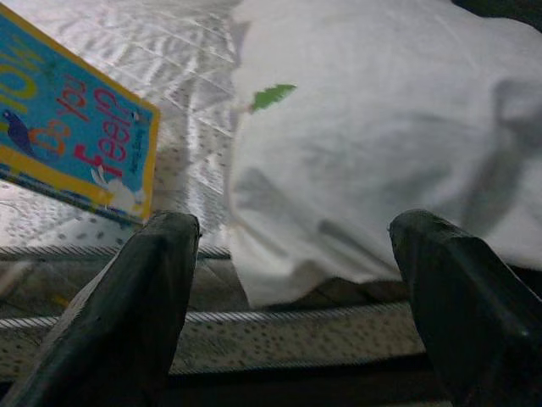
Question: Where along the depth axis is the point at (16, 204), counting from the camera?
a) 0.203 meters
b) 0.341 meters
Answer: b

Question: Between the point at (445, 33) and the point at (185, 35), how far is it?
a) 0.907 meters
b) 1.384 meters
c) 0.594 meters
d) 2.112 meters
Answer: c

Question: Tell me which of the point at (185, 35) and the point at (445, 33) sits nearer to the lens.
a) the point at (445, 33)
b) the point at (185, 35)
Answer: a

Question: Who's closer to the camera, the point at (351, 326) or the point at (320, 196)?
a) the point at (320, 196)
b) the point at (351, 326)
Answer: a

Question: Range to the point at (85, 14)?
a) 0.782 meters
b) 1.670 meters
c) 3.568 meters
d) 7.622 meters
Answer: a

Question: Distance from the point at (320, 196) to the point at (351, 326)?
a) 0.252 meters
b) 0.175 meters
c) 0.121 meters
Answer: b

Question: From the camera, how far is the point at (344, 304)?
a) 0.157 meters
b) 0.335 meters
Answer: b

